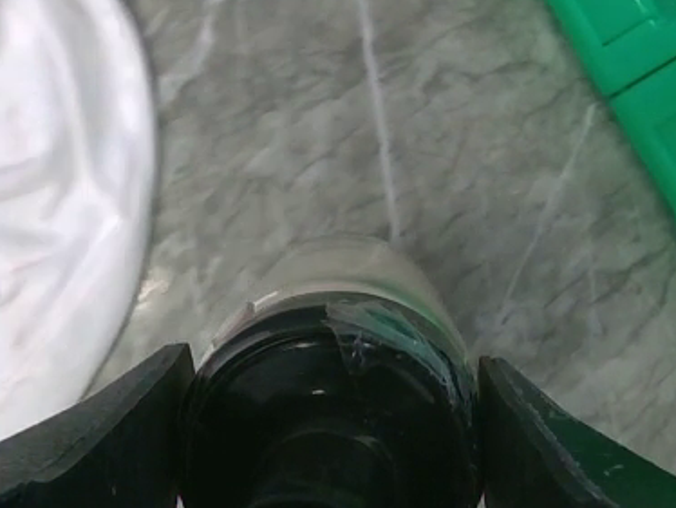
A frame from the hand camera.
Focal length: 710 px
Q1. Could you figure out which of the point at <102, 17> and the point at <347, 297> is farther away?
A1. The point at <102, 17>.

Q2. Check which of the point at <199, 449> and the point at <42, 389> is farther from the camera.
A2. The point at <42, 389>.

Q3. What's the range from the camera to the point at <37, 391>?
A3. Around 244 millimeters.

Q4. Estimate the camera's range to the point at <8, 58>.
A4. Around 244 millimeters.

